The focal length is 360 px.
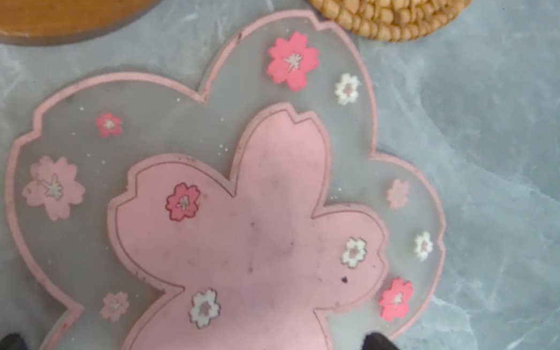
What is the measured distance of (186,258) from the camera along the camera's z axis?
0.358 ft

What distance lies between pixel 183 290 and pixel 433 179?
10.6 cm

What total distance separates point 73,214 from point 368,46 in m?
0.112

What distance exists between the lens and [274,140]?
0.121 metres

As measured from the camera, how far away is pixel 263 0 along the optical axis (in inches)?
4.46

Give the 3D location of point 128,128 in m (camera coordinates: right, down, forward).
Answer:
(-0.043, -0.012, 0.095)

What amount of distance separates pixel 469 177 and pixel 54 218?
0.158 m

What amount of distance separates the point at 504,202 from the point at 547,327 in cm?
6.5

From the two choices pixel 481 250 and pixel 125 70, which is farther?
pixel 481 250

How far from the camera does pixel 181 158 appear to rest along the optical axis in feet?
0.344

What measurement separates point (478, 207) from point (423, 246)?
0.106ft

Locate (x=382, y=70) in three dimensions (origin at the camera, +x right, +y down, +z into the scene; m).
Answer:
(0.035, -0.036, 0.141)

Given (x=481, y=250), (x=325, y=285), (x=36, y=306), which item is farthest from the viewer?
(x=481, y=250)

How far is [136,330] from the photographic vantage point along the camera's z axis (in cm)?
10.4

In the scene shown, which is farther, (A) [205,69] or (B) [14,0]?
(A) [205,69]

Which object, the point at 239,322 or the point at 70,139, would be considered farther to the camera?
the point at 239,322

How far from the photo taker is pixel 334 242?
137 millimetres

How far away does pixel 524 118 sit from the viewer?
184mm

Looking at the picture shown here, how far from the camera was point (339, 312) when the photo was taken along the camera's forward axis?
141 millimetres

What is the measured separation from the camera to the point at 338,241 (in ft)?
0.452

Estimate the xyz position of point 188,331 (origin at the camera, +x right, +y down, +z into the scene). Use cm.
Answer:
(-2.9, 4.5, 11.2)

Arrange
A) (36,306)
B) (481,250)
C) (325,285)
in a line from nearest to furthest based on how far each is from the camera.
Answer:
(36,306) → (325,285) → (481,250)

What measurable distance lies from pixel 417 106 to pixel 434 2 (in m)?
0.035
